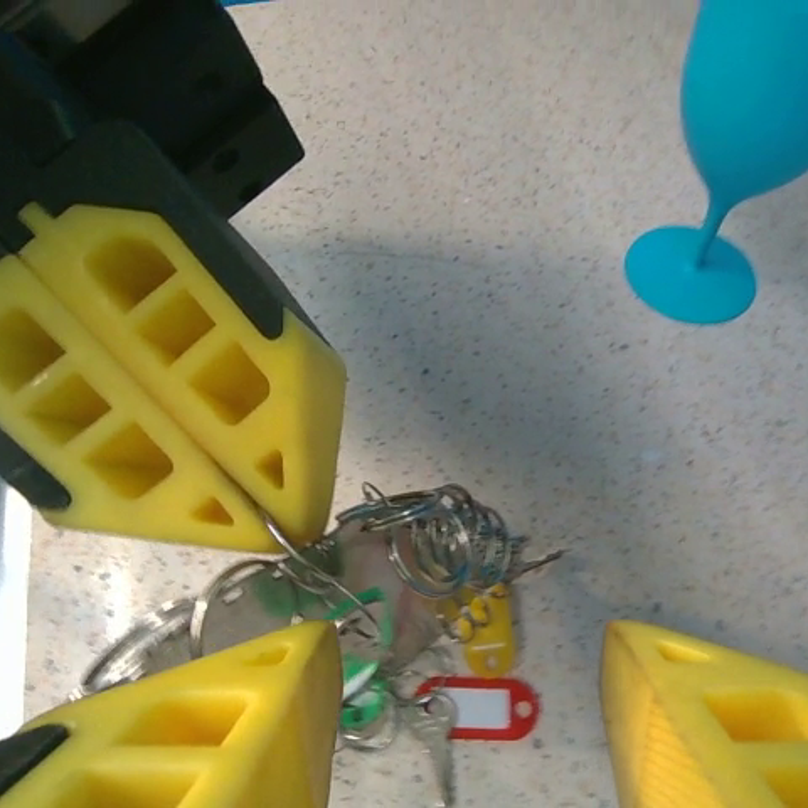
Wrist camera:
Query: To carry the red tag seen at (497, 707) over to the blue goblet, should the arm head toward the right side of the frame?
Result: Yes.
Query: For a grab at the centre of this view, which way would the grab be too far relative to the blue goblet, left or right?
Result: Left.
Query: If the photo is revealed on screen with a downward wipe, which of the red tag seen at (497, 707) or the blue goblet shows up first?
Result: The blue goblet.
